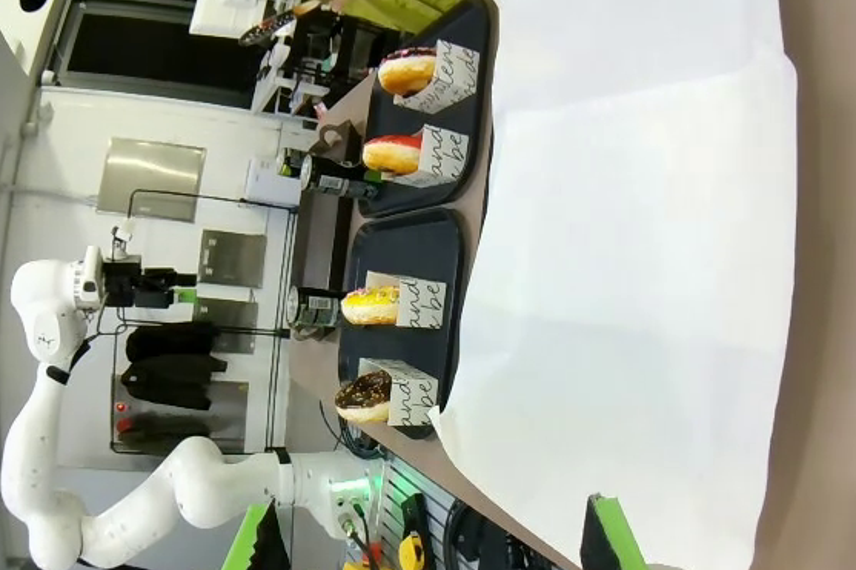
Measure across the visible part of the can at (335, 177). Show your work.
Real size: about 11.4 cm
Edge pixels: (302, 171), (379, 185)
Size in the image = sqrt((379 - 302)^2 + (185 - 171)^2) = 78 px
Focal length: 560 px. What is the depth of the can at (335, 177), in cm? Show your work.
Depth = focal length * real size / size in the image = 560 * 11.4 / 78 = 81.8 cm
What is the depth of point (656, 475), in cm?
31.8
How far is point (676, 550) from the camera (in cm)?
29.1
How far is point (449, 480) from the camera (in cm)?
57.8
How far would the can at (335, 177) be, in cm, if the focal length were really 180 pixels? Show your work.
Depth = focal length * real size / size in the image = 180 * 11.4 / 78 = 26.3 cm
